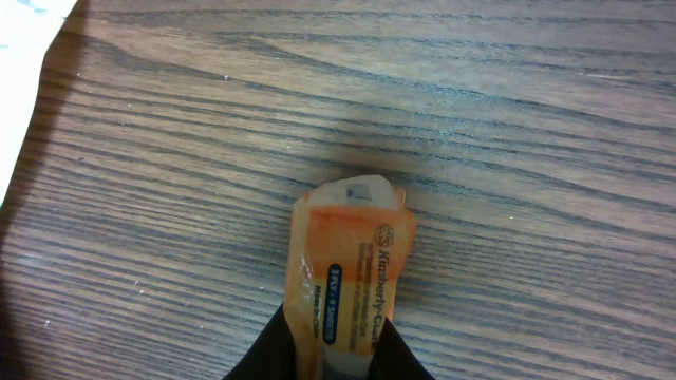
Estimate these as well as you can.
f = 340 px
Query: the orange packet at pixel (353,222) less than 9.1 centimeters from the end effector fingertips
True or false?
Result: true
